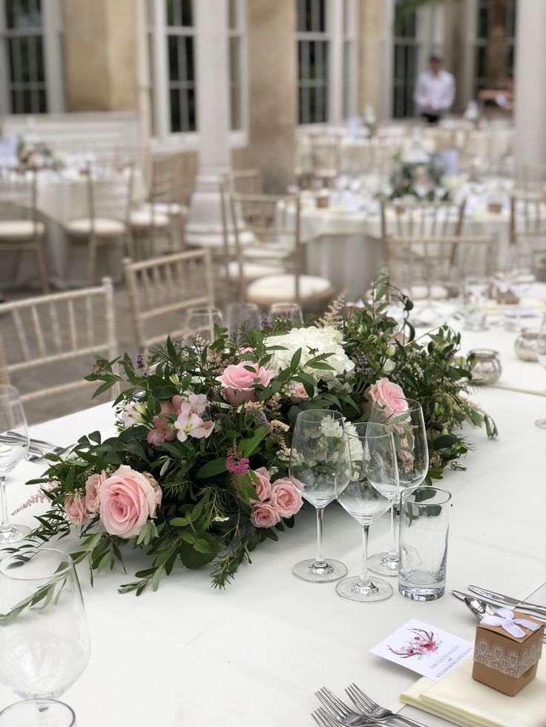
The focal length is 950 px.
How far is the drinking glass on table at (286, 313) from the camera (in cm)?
224.8
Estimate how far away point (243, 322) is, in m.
2.441
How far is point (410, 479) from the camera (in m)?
1.422
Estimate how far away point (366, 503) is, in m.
1.312
